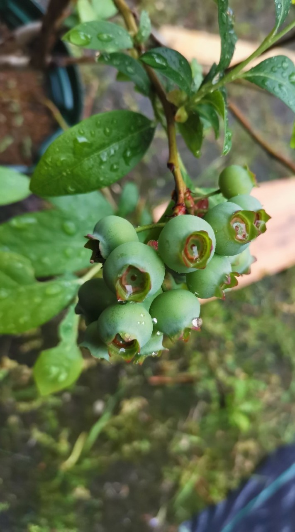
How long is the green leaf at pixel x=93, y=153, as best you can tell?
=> I make the green leaf at pixel x=93, y=153 about 34 mm.
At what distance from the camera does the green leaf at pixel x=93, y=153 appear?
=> Roughly 151 mm.
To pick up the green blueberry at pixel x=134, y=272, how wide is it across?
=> I'd say 12 mm.
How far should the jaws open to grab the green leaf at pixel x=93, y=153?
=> About 17 mm across.
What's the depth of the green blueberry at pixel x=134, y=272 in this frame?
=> Around 113 mm.
